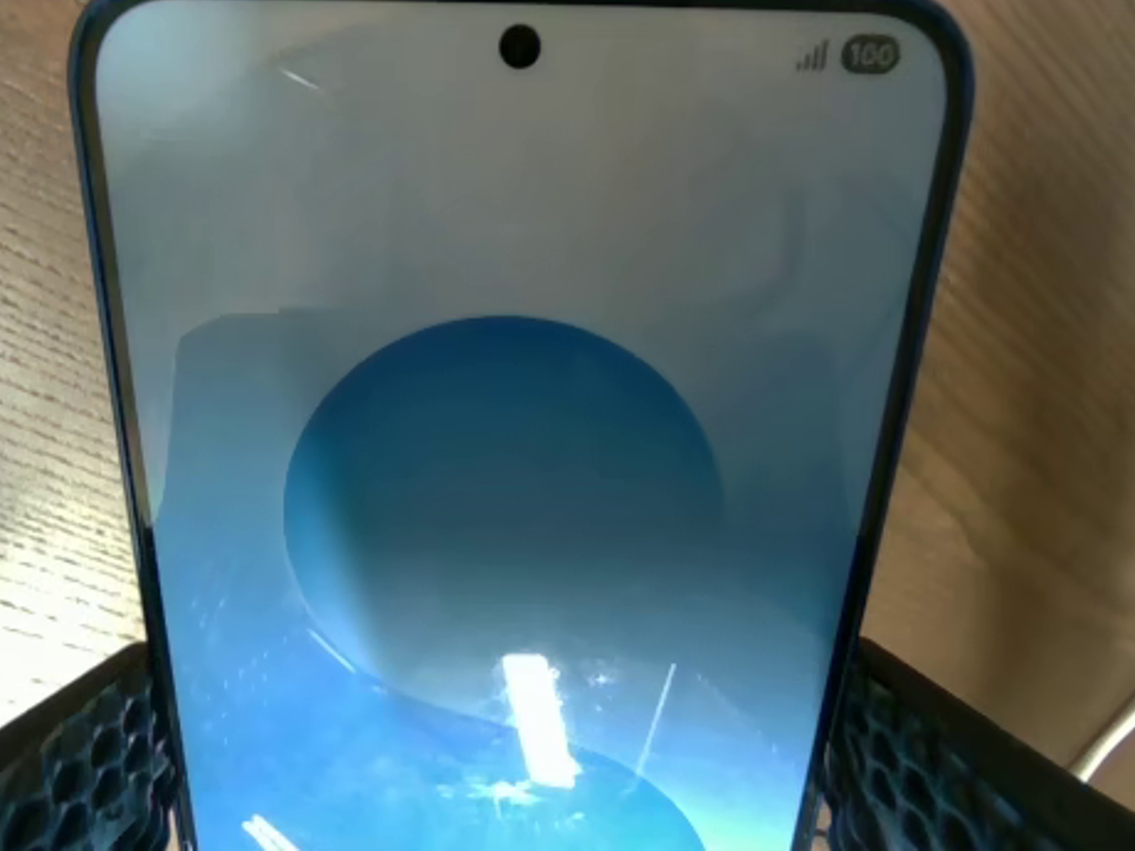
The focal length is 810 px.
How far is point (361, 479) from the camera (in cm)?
7.7
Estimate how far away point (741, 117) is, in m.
0.066
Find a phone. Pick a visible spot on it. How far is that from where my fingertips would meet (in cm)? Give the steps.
Where the fingertips would meet: pixel (474, 691), depth ≈ 9.5 cm
Phone: pixel (516, 220), depth ≈ 6.9 cm
Ahead = object depth − fingertip depth = 6.9 − 9.5 = -2.6 cm
Right of the fingertips ≈ 0.4 cm
Down from the fingertips ≈ -5.0 cm
Straight-line distance = √(ahead² + right² + down²) = √((-2.6)² + 0.4² + (-5.0)²) = 5.6 cm
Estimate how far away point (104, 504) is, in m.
0.219
